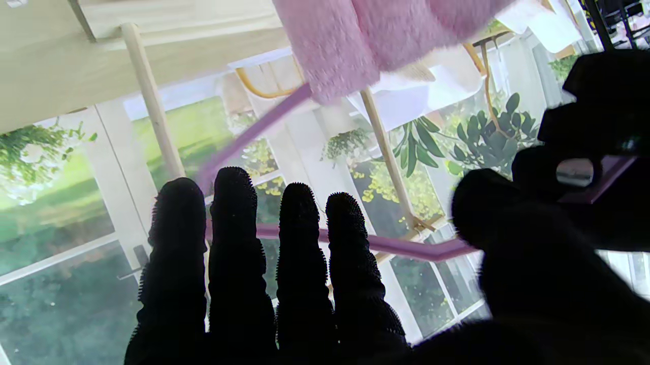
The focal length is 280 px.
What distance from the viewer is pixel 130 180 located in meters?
0.48

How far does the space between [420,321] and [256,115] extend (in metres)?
0.54

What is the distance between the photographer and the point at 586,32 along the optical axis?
0.69 m

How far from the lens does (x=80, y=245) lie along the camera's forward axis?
461 millimetres

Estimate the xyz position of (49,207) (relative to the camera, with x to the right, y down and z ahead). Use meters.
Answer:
(-0.435, 0.038, 0.448)

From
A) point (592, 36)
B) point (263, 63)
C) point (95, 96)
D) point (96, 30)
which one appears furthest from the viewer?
point (592, 36)

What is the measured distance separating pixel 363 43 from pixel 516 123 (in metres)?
0.69

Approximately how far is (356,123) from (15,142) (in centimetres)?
58.6

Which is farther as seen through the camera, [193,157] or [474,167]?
[474,167]

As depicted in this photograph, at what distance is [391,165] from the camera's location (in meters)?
0.41

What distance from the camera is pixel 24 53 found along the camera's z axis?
28.3 centimetres

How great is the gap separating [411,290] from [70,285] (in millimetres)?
624

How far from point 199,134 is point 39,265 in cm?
33.1

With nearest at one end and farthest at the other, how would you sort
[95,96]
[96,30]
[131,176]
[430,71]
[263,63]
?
[96,30] → [95,96] → [131,176] → [263,63] → [430,71]

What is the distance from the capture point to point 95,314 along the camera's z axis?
0.46 m

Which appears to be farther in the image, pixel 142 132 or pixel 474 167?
pixel 474 167

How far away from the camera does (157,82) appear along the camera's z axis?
467mm

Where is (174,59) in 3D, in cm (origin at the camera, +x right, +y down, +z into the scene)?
(-20.5, -18.4, 40.6)

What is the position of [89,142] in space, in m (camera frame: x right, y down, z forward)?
(-0.385, -0.072, 0.471)

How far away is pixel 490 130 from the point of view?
648 mm

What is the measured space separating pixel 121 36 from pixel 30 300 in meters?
0.45

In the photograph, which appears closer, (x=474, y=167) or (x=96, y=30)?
(x=96, y=30)

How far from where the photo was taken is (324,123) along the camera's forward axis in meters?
0.56
